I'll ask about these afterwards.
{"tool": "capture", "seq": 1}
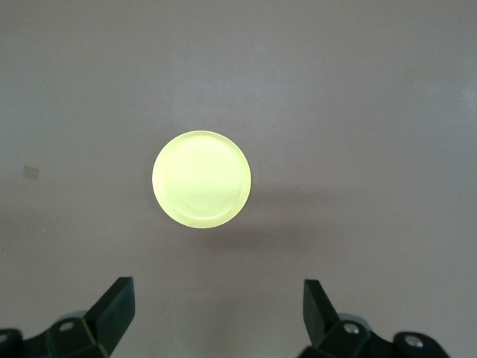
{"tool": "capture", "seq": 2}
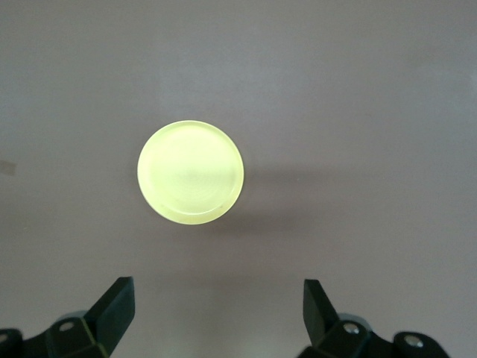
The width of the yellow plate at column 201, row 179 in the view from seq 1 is 18.9cm.
